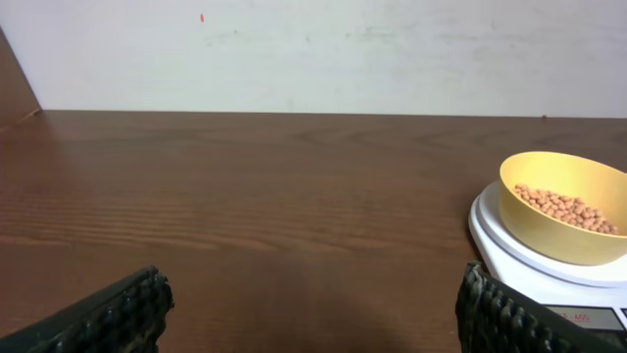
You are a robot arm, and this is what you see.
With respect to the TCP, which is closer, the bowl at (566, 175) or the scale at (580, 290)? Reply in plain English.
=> I'd say the scale.
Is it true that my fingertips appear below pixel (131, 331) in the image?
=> No.
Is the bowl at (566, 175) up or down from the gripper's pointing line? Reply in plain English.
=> In the tool frame, pointing straight at the bowl at (566, 175) requires the gripper to move down.
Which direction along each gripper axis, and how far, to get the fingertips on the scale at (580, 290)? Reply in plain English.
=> Shift 21.3 cm to the right, 12.1 cm down and 11.7 cm forward.
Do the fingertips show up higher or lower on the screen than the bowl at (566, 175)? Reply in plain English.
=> The fingertips are lower in the camera image.
